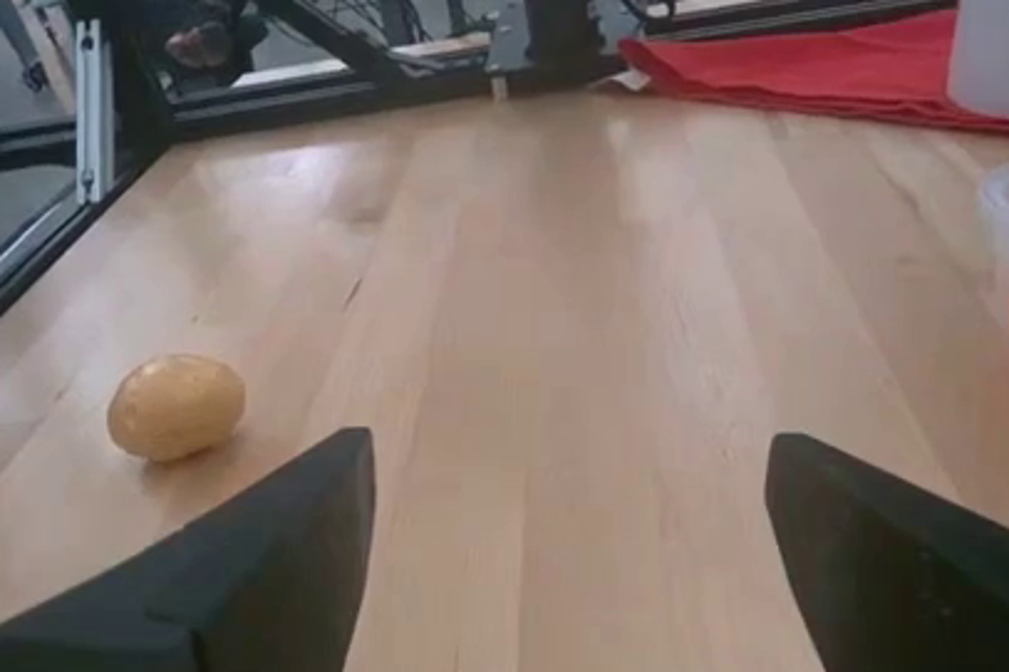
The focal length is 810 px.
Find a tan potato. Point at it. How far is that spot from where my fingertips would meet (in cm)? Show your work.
Where the fingertips would meet: pixel (577, 487), depth ≈ 10.9 cm
Tan potato: pixel (179, 405), depth ≈ 33.0 cm
Forward = object depth - fingertip depth = 33.0 - 10.9 = 22.1 cm
Right of the fingertips ≈ -14.2 cm
Down from the fingertips ≈ 0.4 cm
Total distance = sqrt(forward^2 + right^2 + down^2) = sqrt(22.1^2 + (-14.2)^2 + 0.4^2) = 26.3 cm
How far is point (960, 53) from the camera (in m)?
0.465
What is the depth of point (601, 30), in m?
0.625
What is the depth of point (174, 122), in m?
0.694
